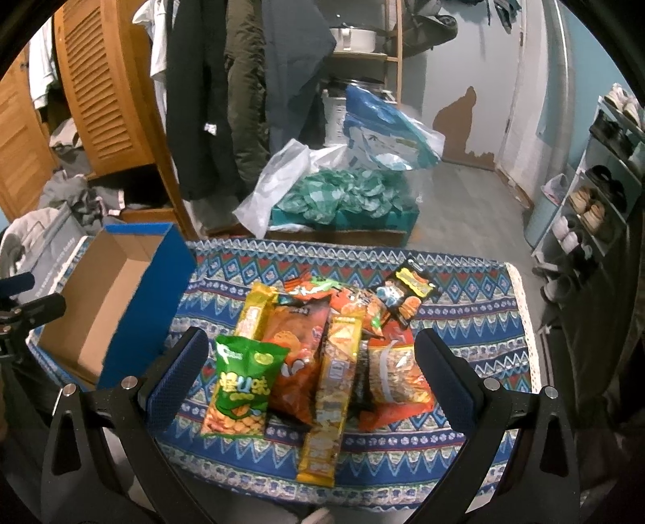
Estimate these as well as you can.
Does the gap between the lens and the surface at (284, 137) exceed 86 cm? Yes or no?
no
Does the gap between the lens and the surface at (204, 425) exceed 10 cm? Yes or no?
yes
Does the gap between the lens and the surface at (319, 262) exceed 18 cm? Yes or no?
yes
Does the gap between the lens and the surface at (455, 94) exceed 70 cm? Yes or no?
yes
